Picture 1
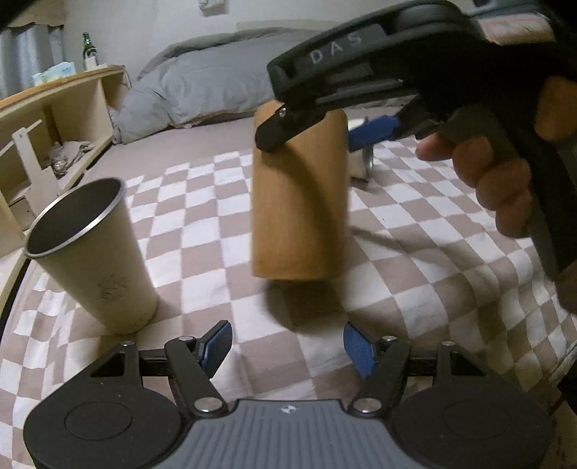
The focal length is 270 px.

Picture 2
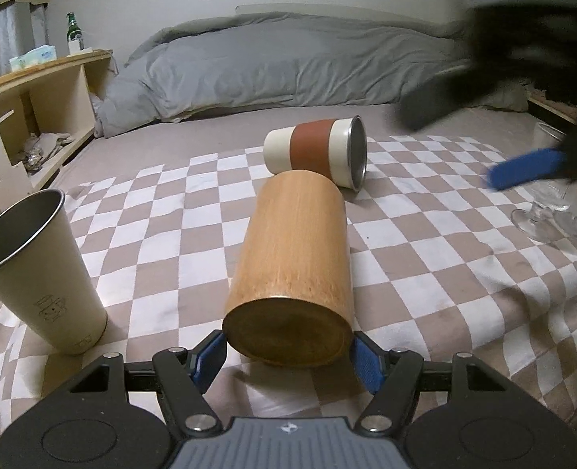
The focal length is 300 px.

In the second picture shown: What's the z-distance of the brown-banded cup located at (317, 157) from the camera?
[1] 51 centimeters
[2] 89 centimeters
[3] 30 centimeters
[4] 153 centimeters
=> [3] 30 centimeters
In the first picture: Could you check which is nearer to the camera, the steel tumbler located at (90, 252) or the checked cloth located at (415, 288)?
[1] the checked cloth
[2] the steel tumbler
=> [2] the steel tumbler
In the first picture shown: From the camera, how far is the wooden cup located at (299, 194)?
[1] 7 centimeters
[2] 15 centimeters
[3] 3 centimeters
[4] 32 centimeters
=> [2] 15 centimeters
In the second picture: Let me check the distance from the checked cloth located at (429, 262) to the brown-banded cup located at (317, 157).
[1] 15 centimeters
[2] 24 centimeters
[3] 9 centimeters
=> [1] 15 centimeters
